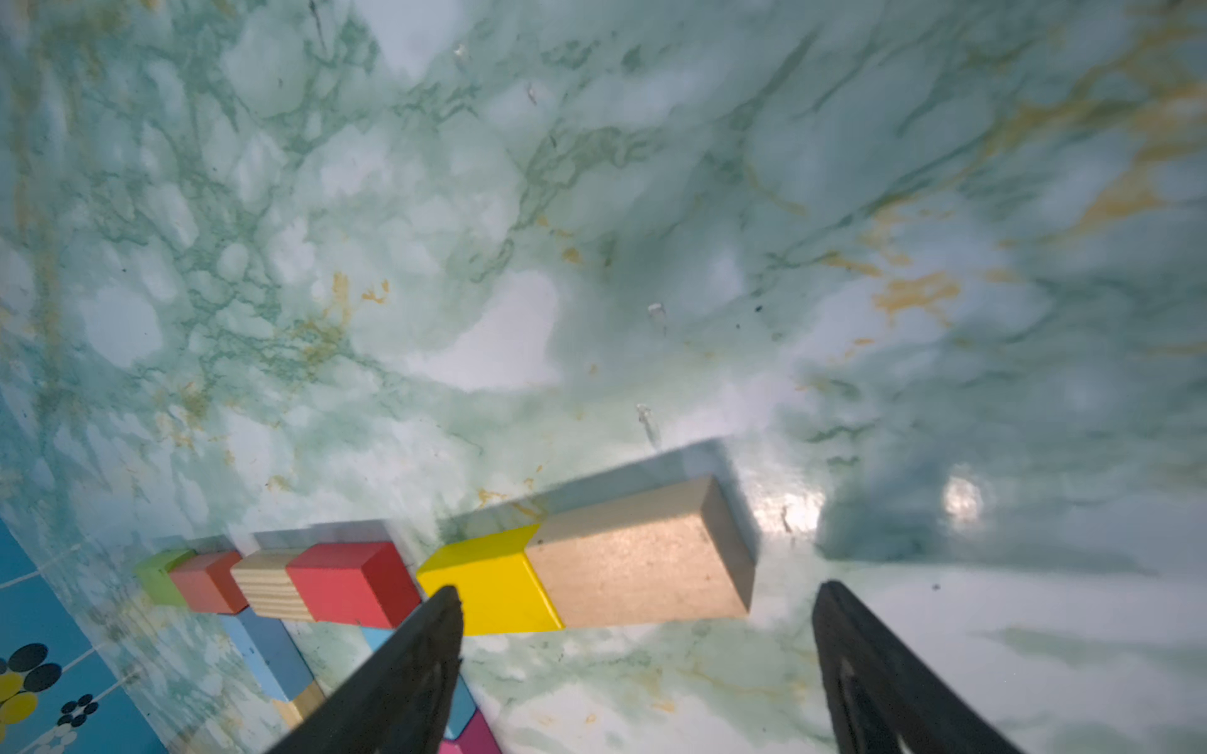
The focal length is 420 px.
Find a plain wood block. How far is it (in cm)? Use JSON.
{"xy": [261, 577], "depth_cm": 20.2}
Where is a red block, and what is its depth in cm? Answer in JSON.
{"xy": [354, 582], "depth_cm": 16.9}
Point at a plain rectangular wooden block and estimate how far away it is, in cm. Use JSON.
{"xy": [643, 558], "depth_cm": 10.9}
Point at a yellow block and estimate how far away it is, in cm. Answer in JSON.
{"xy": [484, 567], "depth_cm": 13.4}
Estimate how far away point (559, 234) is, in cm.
10.4
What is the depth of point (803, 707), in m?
0.122
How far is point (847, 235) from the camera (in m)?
0.082
